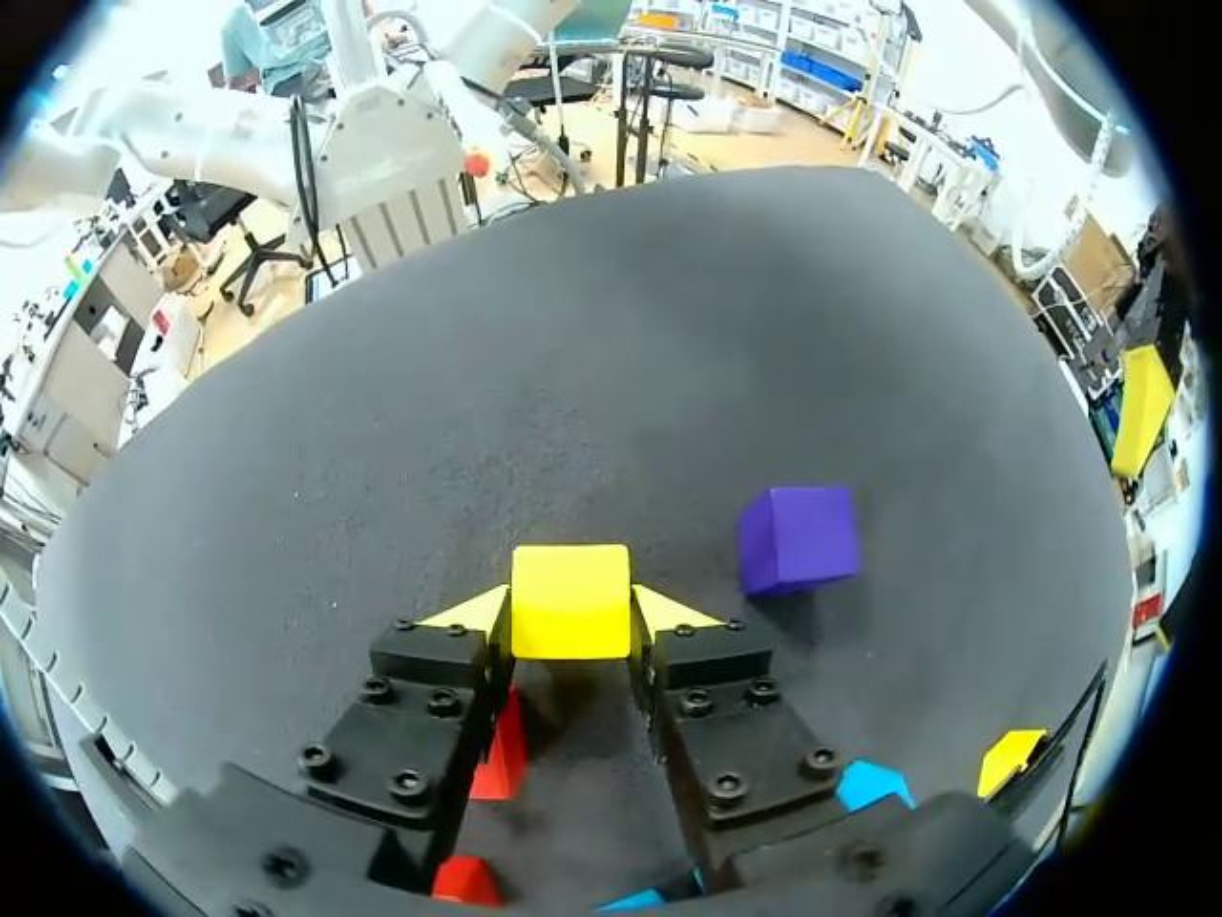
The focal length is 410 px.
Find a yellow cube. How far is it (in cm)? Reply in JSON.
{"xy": [569, 598], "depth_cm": 9.5}
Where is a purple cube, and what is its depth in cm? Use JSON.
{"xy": [797, 541], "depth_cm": 10.4}
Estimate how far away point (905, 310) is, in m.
0.192
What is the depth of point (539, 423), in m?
0.155
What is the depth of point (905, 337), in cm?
18.1
